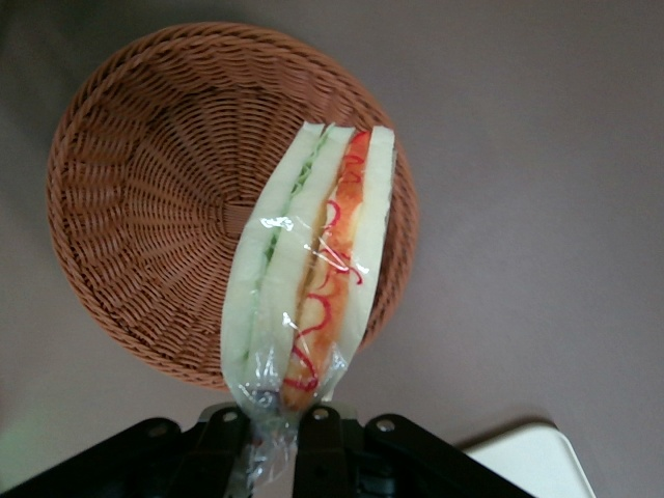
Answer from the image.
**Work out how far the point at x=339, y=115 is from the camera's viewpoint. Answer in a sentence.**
The camera's distance to the point at x=339, y=115 comes out to 31.2 cm.

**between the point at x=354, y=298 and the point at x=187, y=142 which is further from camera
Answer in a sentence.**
Depth comparison of the point at x=354, y=298 and the point at x=187, y=142: the farther is the point at x=187, y=142.

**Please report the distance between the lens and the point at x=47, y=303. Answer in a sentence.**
From the lens, the point at x=47, y=303 is about 39.9 cm away.

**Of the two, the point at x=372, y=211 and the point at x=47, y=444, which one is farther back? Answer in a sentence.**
Comparing the point at x=47, y=444 and the point at x=372, y=211, the more distant object is the point at x=47, y=444.

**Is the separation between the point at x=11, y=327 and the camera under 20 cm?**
No

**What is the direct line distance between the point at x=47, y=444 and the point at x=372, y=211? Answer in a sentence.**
The point at x=47, y=444 and the point at x=372, y=211 are 49.4 cm apart.

